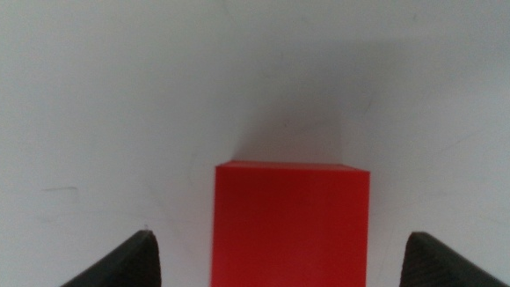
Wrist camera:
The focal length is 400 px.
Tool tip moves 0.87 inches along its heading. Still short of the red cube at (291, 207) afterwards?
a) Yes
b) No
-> b) No
